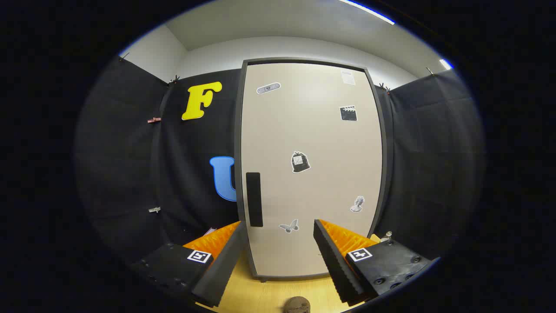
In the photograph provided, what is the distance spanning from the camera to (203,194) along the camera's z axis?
0.71 meters

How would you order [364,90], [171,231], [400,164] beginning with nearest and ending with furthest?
[364,90] → [171,231] → [400,164]

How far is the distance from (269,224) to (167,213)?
2.632 ft

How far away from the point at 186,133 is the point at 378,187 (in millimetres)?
974

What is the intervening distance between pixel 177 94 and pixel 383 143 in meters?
1.21

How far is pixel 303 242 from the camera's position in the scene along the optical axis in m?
0.33

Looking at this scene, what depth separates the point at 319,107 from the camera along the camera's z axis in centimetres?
31.6

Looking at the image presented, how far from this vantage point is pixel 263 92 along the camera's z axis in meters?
0.32

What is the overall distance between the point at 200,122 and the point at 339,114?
77.3cm

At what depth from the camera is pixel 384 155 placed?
0.31 meters

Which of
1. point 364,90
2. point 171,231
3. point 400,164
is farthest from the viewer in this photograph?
point 400,164

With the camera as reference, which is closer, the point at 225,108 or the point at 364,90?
the point at 364,90

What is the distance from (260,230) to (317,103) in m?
0.39

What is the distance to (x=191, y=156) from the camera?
716 mm

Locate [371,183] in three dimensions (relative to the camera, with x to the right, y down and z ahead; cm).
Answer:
(23.2, 6.3, 31.5)

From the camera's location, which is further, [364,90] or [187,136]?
[187,136]

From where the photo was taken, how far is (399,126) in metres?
0.88

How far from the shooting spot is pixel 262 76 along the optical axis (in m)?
0.31

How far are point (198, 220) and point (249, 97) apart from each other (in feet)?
2.72

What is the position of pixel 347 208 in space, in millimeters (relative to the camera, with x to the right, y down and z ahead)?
(168, 135, 319)

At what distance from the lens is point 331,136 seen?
0.32 m

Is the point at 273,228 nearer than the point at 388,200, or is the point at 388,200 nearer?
the point at 273,228

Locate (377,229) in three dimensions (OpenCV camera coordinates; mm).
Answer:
(880, 714, 951)
